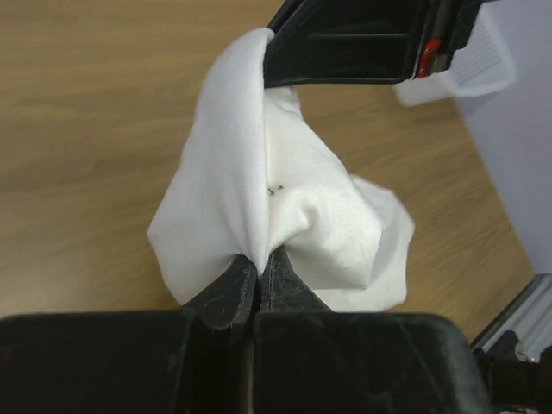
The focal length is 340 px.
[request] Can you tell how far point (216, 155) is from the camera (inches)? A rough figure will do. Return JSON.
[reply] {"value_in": 6}
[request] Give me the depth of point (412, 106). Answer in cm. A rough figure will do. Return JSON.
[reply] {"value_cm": 62}
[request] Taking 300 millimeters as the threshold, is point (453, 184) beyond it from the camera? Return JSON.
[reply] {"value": true}
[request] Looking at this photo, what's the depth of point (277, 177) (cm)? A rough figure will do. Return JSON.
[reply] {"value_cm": 13}
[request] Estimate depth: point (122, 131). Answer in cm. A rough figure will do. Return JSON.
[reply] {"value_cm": 35}
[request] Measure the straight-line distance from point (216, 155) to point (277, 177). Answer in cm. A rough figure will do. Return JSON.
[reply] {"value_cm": 3}
